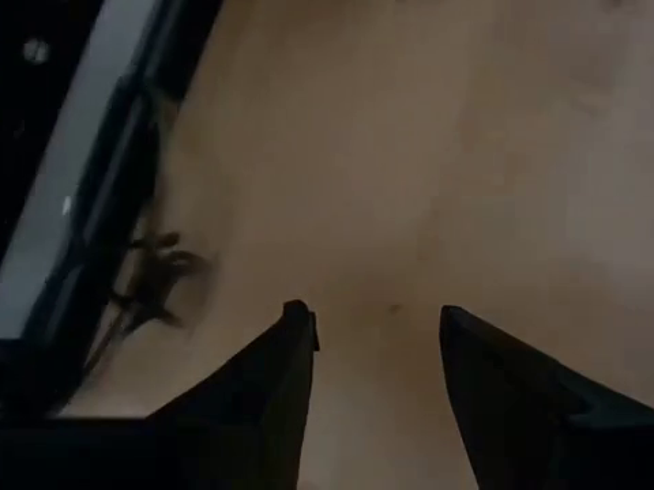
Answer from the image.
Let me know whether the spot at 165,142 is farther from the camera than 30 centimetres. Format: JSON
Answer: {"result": false}
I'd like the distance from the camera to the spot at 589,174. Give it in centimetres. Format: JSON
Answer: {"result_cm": 13.3}
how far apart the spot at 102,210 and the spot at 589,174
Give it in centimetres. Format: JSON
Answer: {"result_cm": 18.9}
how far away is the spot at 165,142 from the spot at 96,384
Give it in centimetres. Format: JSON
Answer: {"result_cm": 11.5}
